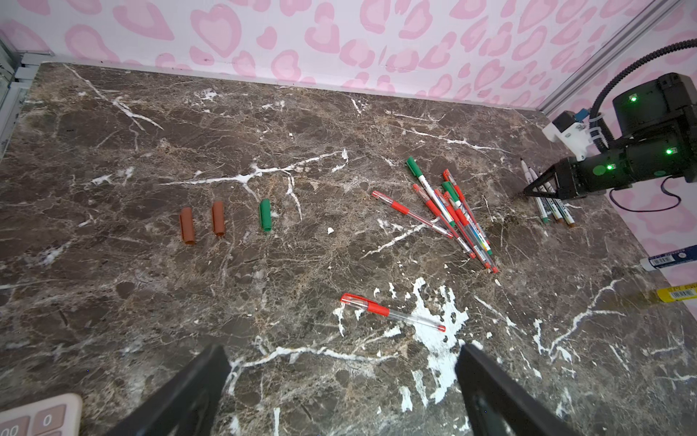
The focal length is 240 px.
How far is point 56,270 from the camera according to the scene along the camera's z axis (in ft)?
0.81

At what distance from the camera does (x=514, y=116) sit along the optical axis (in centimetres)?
66.3

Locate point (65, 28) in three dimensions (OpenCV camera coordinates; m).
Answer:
(-0.397, -0.256, 0.353)

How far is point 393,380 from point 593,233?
0.56 metres

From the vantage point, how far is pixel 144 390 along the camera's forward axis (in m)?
0.23

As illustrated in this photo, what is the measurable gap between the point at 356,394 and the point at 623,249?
667mm

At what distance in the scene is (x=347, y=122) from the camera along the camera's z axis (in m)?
0.47

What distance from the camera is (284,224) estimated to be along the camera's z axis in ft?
1.11

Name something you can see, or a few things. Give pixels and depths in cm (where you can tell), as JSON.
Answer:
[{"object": "calculator", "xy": [37, 415]}, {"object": "lone red pen", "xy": [392, 312], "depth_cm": 31.8}, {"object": "green cap", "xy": [265, 214], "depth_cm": 32.8}, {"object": "blue-capped tube", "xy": [671, 260]}]

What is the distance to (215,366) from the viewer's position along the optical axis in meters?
0.09

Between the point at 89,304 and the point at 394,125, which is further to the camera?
the point at 394,125

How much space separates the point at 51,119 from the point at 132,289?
24.8 centimetres

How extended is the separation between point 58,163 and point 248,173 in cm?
21.4

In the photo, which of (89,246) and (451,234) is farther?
(451,234)

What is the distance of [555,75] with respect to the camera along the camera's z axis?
2.165 ft

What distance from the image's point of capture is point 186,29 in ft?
1.28

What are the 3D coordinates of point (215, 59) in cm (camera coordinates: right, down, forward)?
(-22.0, -26.2, 43.4)

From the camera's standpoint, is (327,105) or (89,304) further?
(327,105)
